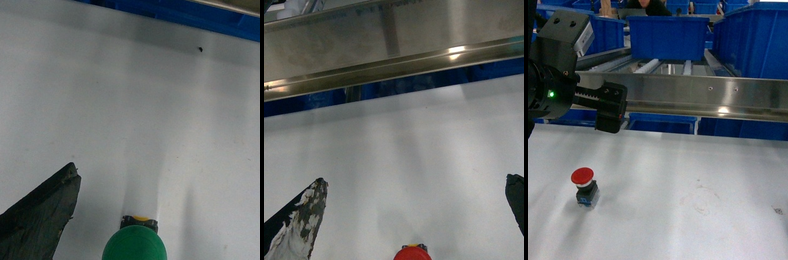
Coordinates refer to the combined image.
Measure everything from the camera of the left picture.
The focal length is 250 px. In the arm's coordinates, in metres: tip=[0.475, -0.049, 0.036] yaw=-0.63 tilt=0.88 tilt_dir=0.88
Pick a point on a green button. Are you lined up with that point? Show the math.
Green button: pixel (134, 243)
Where the gripper would land, going straight down: (162, 189)
Offset right in the image: about -0.020 m
Offset up in the image: about -0.035 m
Image right, in the arm's axes = (cos(yaw), sin(yaw)) = (cos(-0.63), sin(-0.63)) = (0.808, -0.589)
Image up, in the arm's axes = (-sin(yaw), cos(yaw)) = (0.589, 0.808)
Move = offset right * image right + offset up * image up = -0.020 * (0.808, -0.589) + (-0.035) * (0.589, 0.808) = (-0.037, -0.017) m
New position = tip + move = (0.475, -0.049) + (-0.037, -0.017) = (0.438, -0.066) m
Distance to move = sqrt((-0.037)^2 + (-0.017)^2) = 0.041 m
Lined up (within 0.02 m)? 0.041 >= 0.02, so no
